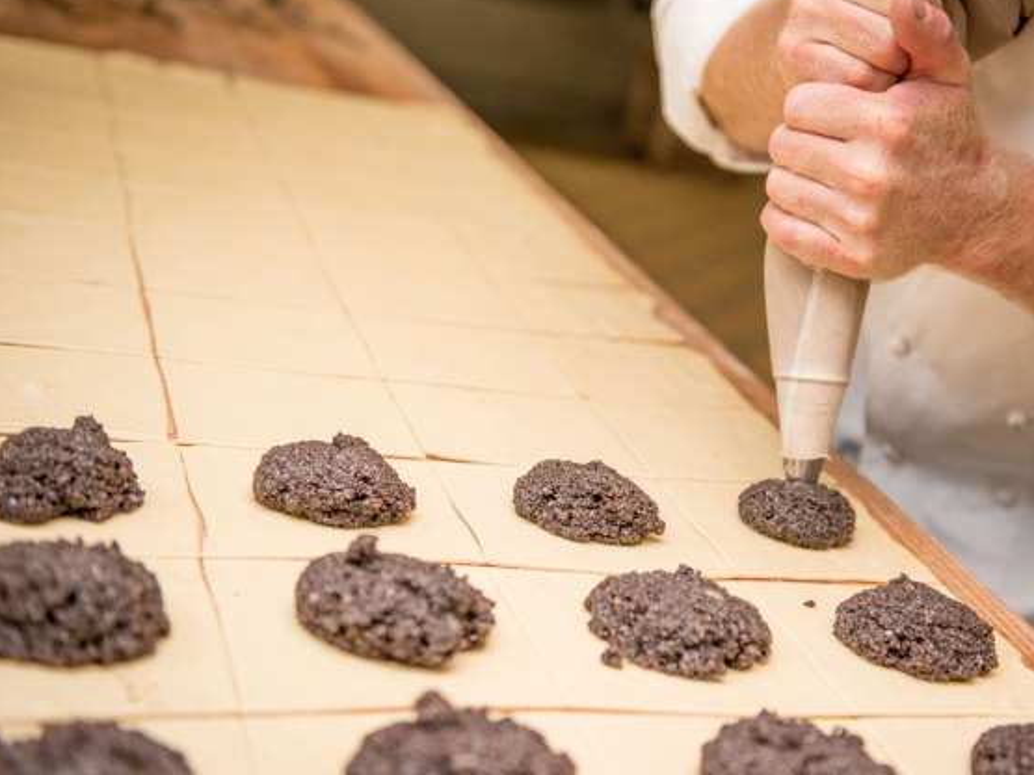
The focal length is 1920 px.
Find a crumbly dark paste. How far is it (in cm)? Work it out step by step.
Location: (391, 606)
Edges: (298, 586), (491, 627)
Apparent size = √((491 − 298)² + (627 − 586)²) = 197 px
Actual size ≈ 7.4 cm
Depth = focal length × actual size ÷ apparent size = 1920 × 7.4 ÷ 197 = 72.1 cm
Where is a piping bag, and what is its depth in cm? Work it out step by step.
Location: (809, 354)
Edges: (808, 482), (809, 268)
Apparent size = √((809 − 808)² + (482 − 268)²) = 214 px
Actual size ≈ 9.8 cm
Depth = focal length × actual size ÷ apparent size = 1920 × 9.8 ÷ 214 = 87.9 cm
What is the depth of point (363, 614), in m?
0.72
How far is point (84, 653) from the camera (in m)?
0.68
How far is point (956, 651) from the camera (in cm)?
79.7
